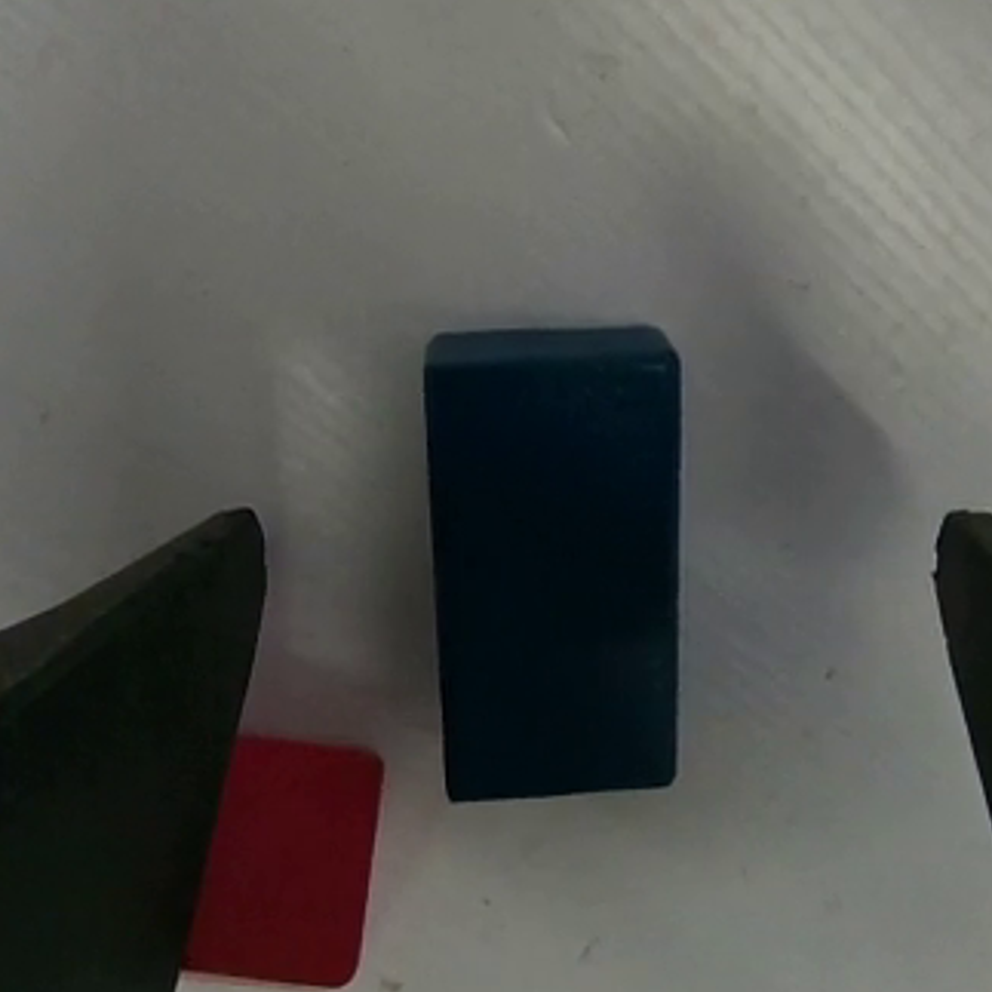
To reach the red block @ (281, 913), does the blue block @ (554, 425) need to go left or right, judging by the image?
left

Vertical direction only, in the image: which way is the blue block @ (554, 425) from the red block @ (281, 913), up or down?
up

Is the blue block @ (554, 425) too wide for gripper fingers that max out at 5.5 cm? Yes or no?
no

